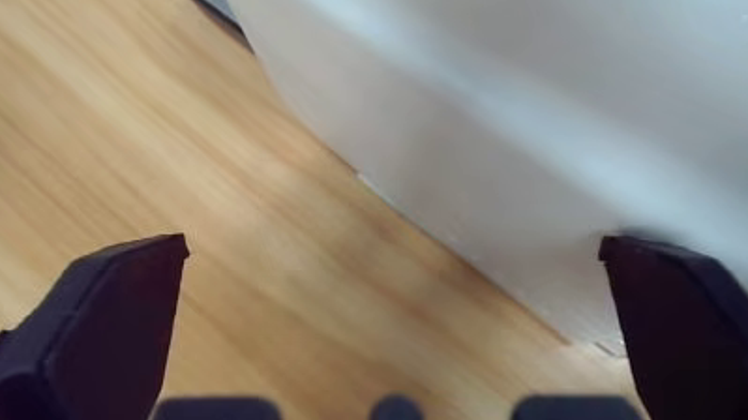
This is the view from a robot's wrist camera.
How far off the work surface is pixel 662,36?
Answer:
roughly 175 millimeters
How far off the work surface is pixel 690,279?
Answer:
roughly 154 millimeters
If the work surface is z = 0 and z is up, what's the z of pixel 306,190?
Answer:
roughly 0 millimeters
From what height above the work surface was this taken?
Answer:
roughly 247 millimeters
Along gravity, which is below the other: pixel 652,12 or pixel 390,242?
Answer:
pixel 390,242
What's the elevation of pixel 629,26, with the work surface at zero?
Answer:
roughly 173 millimeters
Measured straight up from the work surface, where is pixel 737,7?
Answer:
roughly 184 millimeters
